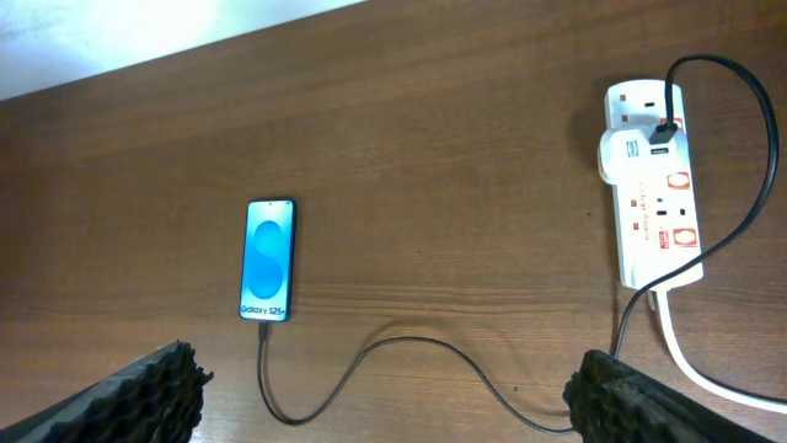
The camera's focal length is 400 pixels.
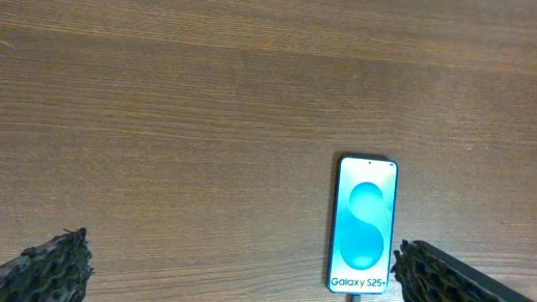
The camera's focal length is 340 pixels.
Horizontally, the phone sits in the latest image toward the right.
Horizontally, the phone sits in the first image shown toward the left.
